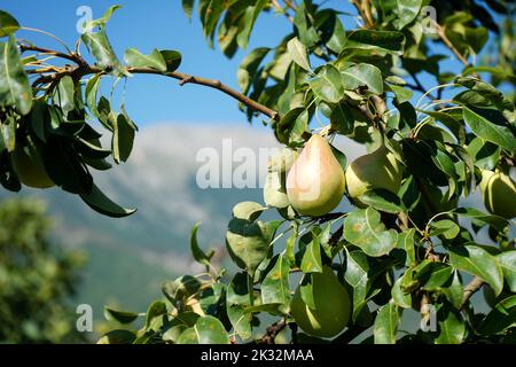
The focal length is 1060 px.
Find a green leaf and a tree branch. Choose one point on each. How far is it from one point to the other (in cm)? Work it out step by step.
Green leaf: pixel (239, 305), depth ≈ 115.5 cm
Tree branch: pixel (143, 70), depth ≈ 109.6 cm
Offset in the image plane ≈ 26.8 cm
Depth offset = 115.5 − 109.6 = 5.9 cm
Distance = √(offset in the image plane² + depth offset²) = √(26.8² + 5.9²) = 27.4 cm
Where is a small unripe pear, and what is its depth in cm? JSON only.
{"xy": [315, 179], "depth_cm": 108.1}
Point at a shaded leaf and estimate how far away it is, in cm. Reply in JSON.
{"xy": [369, 232], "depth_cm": 105.2}
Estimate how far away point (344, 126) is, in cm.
107.5
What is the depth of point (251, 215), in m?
1.18
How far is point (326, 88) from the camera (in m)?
1.05
